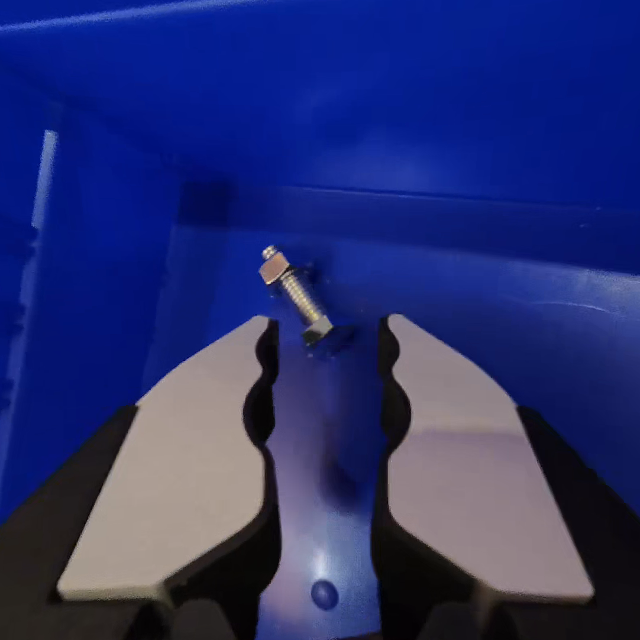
From where the picture was taken, pixel column 457, row 12 is about 8 centimetres away.
The range from the camera to pixel column 245, row 577 is 7 centimetres.
Looking through the camera, pixel column 242, row 512 is about 7 centimetres away.
